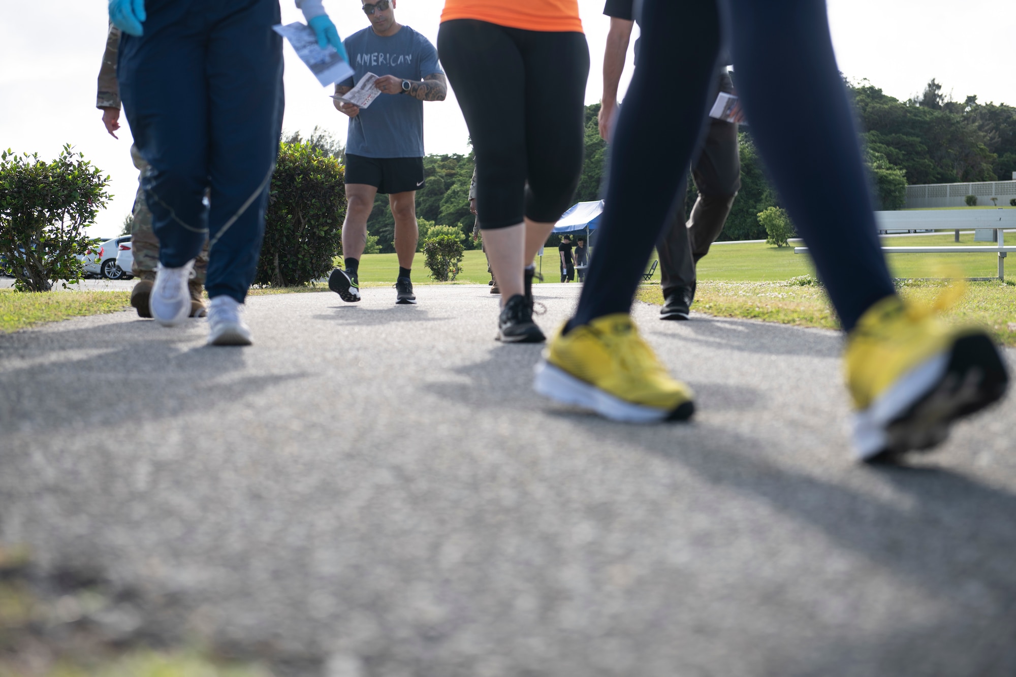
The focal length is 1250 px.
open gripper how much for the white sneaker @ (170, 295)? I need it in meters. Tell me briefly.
I'd say 0.1 m.
